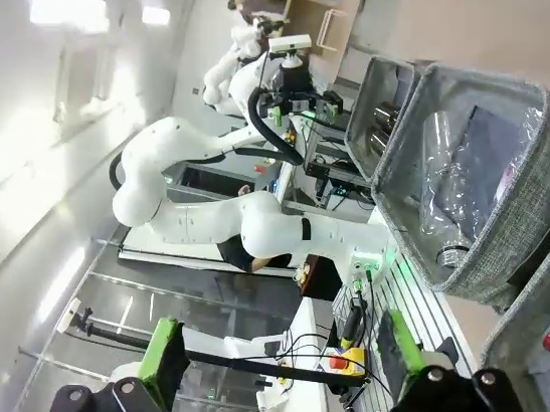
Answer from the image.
Camera distance of the spot at column 427, row 181 in centimetres? Tell me briefly.
54 cm, roughly.

which of the spot at column 7, row 305 and the spot at column 540, row 179 does the camera see from farther away
Answer in a sentence.
The more distant is the spot at column 7, row 305.

how far is it the spot at column 378, row 374 to the spot at column 427, row 181
Measure in centimetres. Answer in a sentence.
It's about 53 cm.

Which is the more distant of the spot at column 345, row 18 and the spot at column 378, row 374? Tell me briefly.
The spot at column 345, row 18, I'd say.

Determine whether the spot at column 77, row 185 is positioned at a distance of less than 600 cm from the camera. (yes/no)
Yes

How far from the camera would you say the spot at column 3, row 369 is in centimetres? Tell me briefly.
About 199 cm from the camera.

Work out how far the spot at column 77, row 185 is from the spot at column 7, row 305. Measure in centimetres. Tell me briefly.
Best guess: 123 cm.

